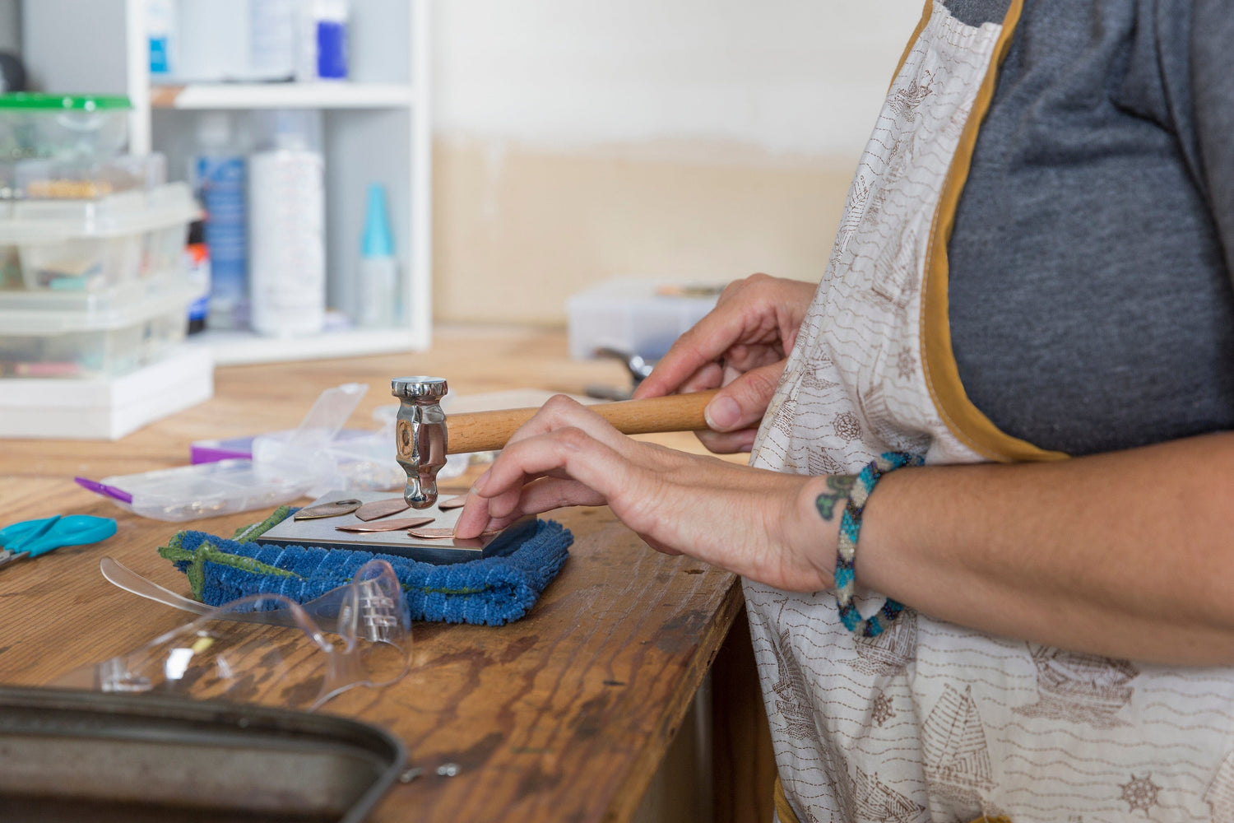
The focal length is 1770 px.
Grasp planning: width of the white bottle near (x=288, y=229)?
A: 0.102 m
B: 0.059 m
C: 0.177 m
B: 0.059 m
The length of the turquoise beaded bracelet is what?
A: 0.070 m
B: 0.040 m
C: 0.023 m
D: 0.013 m
A: 0.070 m
how long the white bottle near (x=288, y=229) in real life
A: 0.384 m
B: 0.176 m
C: 0.081 m
B: 0.176 m
The jeweler's hammer is how far from the camera?
A: 0.484 m
B: 0.830 m
B: 0.830 m
How far is the white bottle near (x=288, y=229) from the jeweler's hammer near (x=501, y=425)?
A: 0.318 m
B: 0.619 m
B: 0.619 m
Is the white bottle near (x=288, y=229) nearer to the camera than the turquoise beaded bracelet, or the other way round?
A: the turquoise beaded bracelet
B: the white bottle
A: the turquoise beaded bracelet
Tell me how far it is between the blue textile mat near (x=340, y=565) and the turquoise beaded bracelet near (x=851, y=546).
A: 0.106 m
B: 0.050 m
C: 0.224 m
D: 0.023 m
C: 0.224 m
